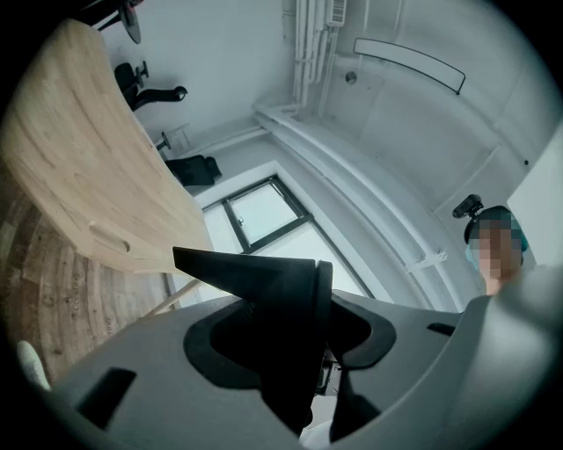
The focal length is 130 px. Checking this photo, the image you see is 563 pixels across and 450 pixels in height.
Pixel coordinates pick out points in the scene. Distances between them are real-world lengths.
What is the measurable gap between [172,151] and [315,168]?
226.9 cm

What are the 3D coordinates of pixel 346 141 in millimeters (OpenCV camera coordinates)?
(995, -1384, 1876)

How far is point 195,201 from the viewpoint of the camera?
3.267 feet

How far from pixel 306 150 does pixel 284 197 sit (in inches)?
27.86

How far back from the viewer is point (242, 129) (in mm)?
2128

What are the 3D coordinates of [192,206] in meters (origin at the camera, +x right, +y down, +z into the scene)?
(-0.686, -0.139, 0.860)

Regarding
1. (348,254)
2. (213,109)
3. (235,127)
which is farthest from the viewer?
(235,127)

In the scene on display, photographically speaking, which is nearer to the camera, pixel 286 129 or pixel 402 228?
pixel 402 228

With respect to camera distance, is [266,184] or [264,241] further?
[266,184]

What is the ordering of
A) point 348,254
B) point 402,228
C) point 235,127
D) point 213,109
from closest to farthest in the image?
point 402,228
point 348,254
point 213,109
point 235,127

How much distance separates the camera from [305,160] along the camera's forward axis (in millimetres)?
1650

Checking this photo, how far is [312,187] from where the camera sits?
1600mm

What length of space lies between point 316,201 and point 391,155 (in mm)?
1492

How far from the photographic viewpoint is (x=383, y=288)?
3.511 ft

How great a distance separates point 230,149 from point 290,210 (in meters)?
1.509

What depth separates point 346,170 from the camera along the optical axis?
122.9 centimetres

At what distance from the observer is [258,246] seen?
1.553 meters

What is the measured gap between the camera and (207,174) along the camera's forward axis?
156.2cm

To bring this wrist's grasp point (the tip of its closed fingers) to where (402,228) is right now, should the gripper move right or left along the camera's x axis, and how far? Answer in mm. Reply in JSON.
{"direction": "right", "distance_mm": 1013}

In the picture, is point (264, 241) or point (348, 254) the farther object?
point (264, 241)

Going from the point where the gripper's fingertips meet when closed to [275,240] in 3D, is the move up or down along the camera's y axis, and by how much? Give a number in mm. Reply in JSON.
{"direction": "down", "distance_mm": 123}

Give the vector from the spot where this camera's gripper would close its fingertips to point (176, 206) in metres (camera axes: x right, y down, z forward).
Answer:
(-0.609, -0.157, 0.502)

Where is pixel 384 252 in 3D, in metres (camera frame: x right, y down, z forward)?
(1.041, 0.283, 1.201)

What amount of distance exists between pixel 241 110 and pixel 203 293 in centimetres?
298.8

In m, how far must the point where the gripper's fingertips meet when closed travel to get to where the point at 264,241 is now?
1.500

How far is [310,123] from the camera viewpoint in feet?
7.030

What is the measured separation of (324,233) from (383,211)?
75.6 cm
